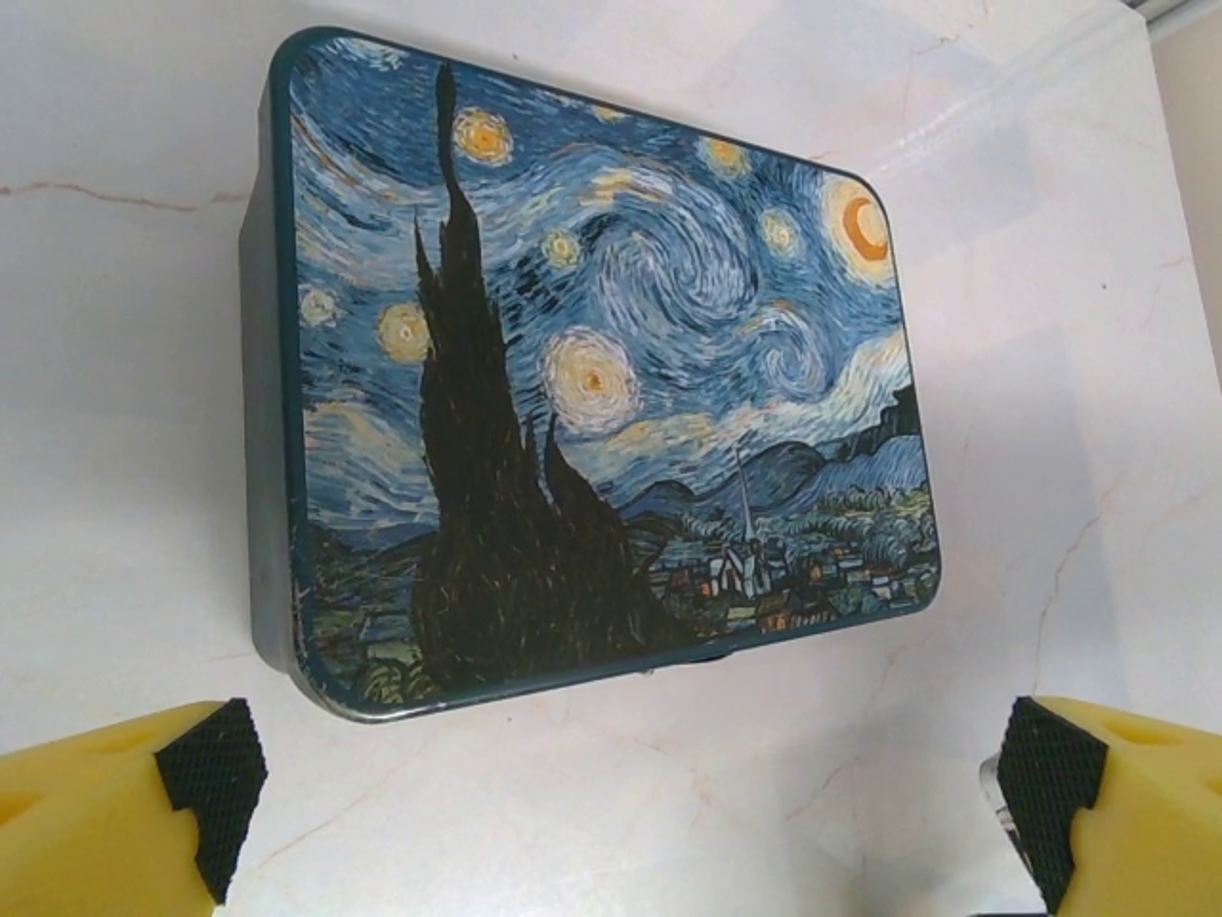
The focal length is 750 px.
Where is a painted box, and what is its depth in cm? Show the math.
Pixel: (583, 421)
Edge pixels: (575, 97), (599, 677)
Size in pixels = √((599 - 575)² + (677 - 97)²) = 580 px
Physical size ≈ 12.7 cm
Depth = focal length × physical size / size in pixels = 750 × 12.7 / 580 = 16.4 cm
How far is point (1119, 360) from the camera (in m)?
0.47
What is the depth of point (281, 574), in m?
0.13
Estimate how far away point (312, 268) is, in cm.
13.2
